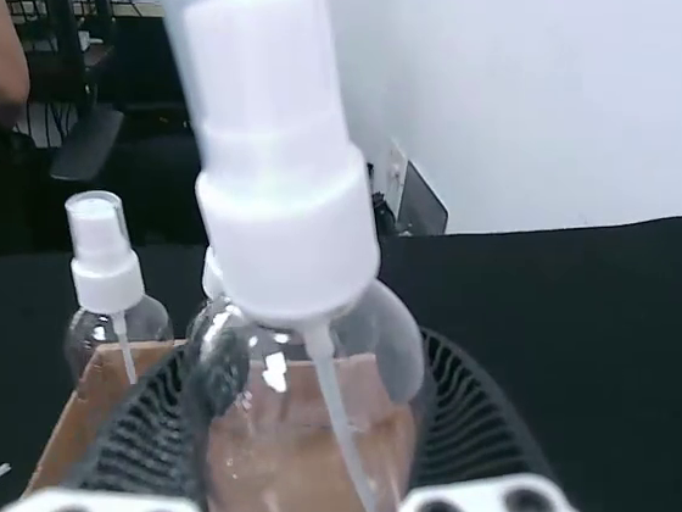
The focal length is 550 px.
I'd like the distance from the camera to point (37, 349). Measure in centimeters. It's 35.8 centimeters away.
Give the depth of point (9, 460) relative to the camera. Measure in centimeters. 29.5 centimeters or so.
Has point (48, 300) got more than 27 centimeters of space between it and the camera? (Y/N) Y.
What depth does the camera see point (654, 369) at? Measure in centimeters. About 37.3 centimeters from the camera.
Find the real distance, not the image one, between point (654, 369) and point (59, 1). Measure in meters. Close to 1.000 meters.
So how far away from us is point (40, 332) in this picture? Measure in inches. 14.6 inches, roughly.
